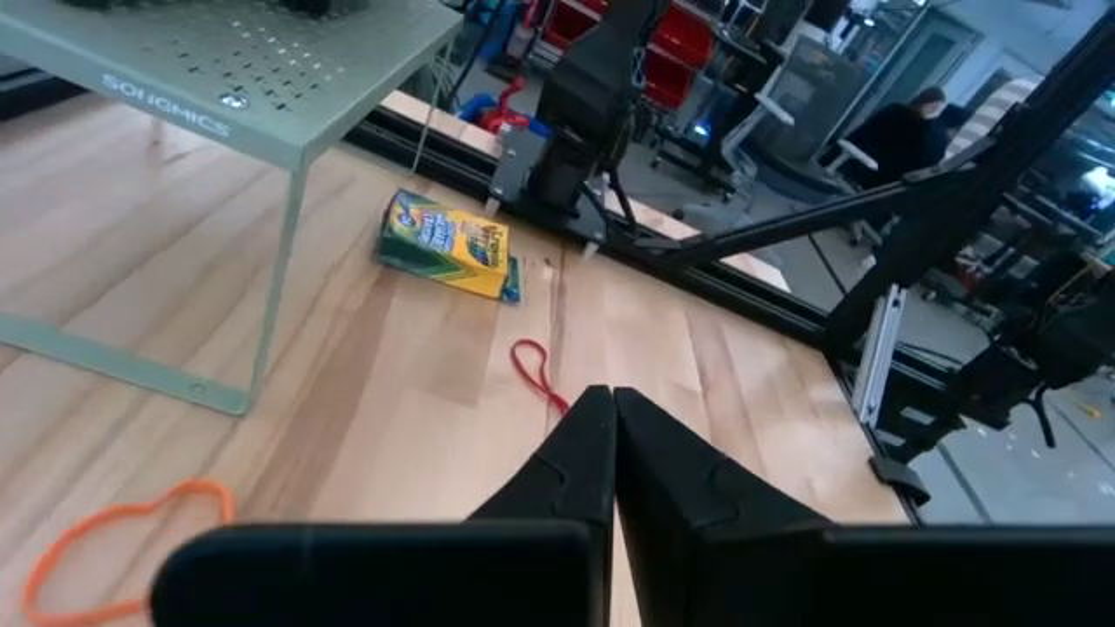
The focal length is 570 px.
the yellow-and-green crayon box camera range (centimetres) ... 43.3
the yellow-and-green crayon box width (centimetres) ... 10.1
